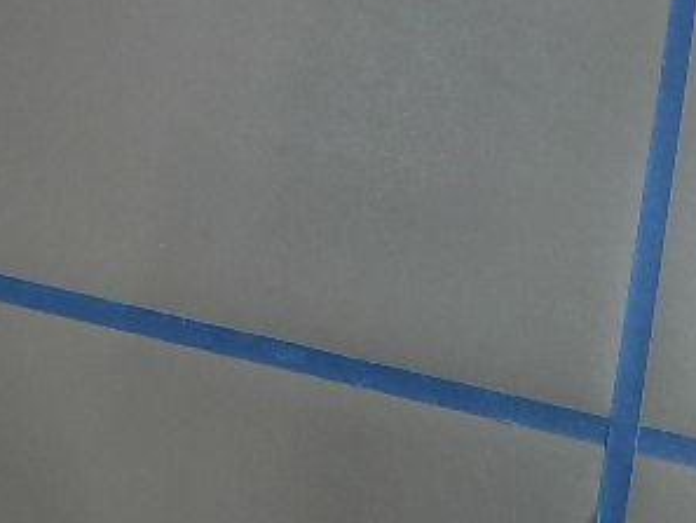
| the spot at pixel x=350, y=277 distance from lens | 40.2 centimeters. |
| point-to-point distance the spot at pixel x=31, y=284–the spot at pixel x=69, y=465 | 6.8 centimeters. |
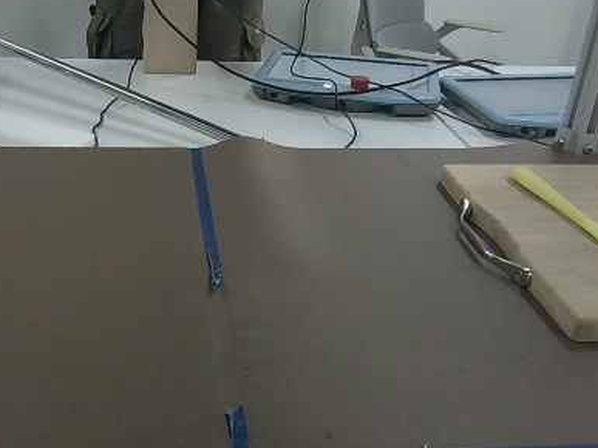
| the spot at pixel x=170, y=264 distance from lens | 49.5 centimeters. |
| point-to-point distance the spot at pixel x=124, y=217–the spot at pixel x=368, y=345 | 22.3 centimeters. |
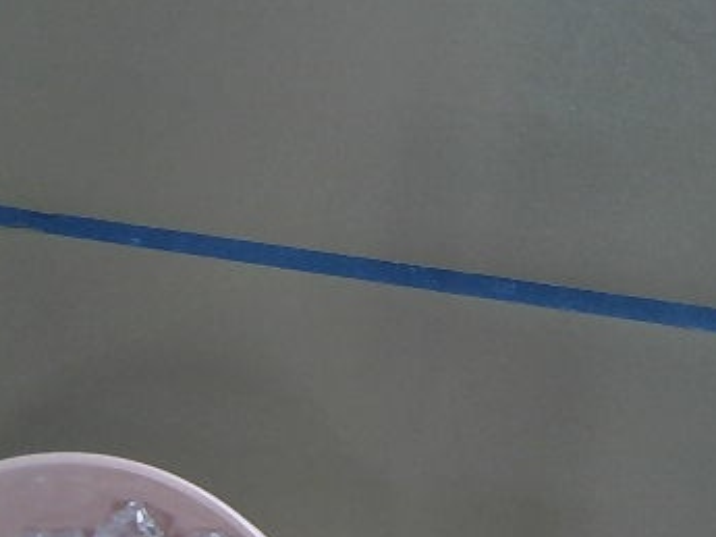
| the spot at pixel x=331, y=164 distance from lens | 43.7 centimeters. |
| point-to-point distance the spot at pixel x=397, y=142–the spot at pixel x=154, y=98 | 11.9 centimeters. |
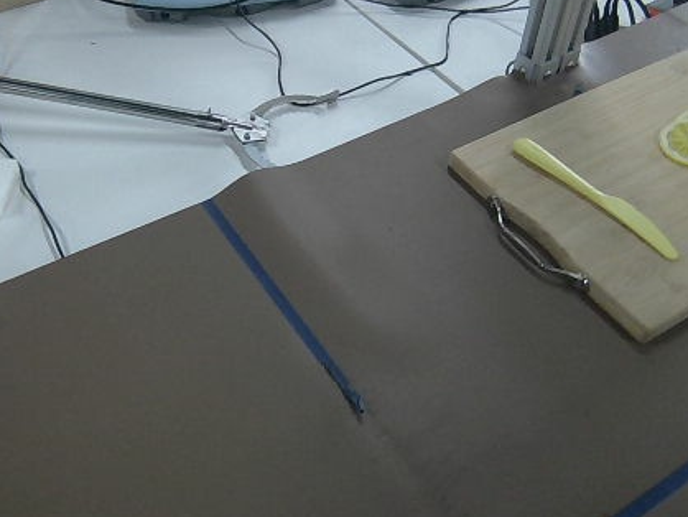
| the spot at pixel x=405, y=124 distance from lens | 75.7 centimeters. |
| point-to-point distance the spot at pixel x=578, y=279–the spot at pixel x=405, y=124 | 23.9 centimeters. |
